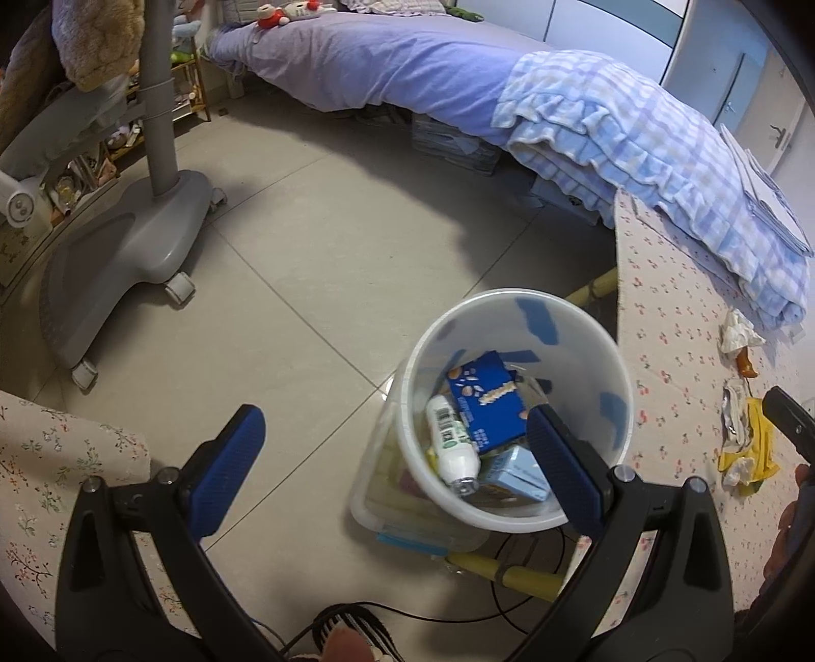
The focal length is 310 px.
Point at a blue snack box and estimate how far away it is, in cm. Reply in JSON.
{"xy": [482, 387], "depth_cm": 29.4}
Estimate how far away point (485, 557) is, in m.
0.310
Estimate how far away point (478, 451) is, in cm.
26.5
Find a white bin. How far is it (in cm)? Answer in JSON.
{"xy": [541, 334], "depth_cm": 27.2}
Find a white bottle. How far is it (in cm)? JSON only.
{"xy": [457, 453], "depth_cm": 25.6}
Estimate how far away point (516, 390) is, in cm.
28.1
